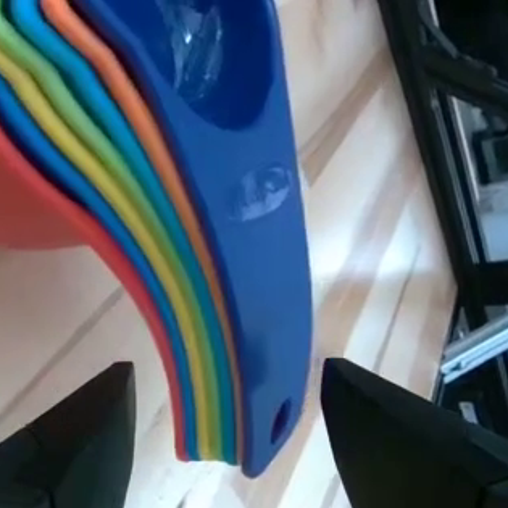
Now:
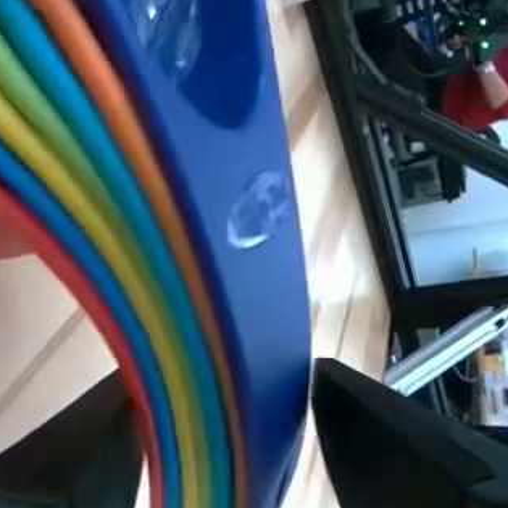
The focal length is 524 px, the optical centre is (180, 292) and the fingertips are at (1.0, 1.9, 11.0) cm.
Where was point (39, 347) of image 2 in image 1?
[105, 297]
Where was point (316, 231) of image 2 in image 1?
[374, 204]
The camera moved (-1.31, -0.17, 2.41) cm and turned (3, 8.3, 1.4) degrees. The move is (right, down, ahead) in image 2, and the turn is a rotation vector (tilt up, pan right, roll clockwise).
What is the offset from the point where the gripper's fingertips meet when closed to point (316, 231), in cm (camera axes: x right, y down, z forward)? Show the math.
In image 1: (374, 204)
Lens distortion: small
Without the rotation = (374, 204) rotated by (-3, -8.3, -1.4) degrees = (289, 231)
Disparity in x = 289 − 316 = -27 px
Pixels from centre = 289 − 180 = 109 px
Depth = (focal length × move right − pixels from centre × move ahead) ÷ disparity = (524 × (-1.31) − 109 × 2.41) ÷ (-27) = (-686.44 − 262.69) ÷ (-27) = -949.13 ÷ (-27) = 35.2 cm
Right of the camera = (x − centre x) × depth ÷ focal length = (316 − 180) × 35.2 ÷ 524 = 9.1 cm
Down from the camera = (y − centre y) × depth ÷ focal length = (231 − 292) × 35.2 ÷ 524 = -4.1 cm
Offset = (right, down, depth) − fingertips = (9.1, -4.1, 35.2) − (1.0, 1.9, 11.0) = (8.1, -6.0, 24.2) cm
Between the fingers? no
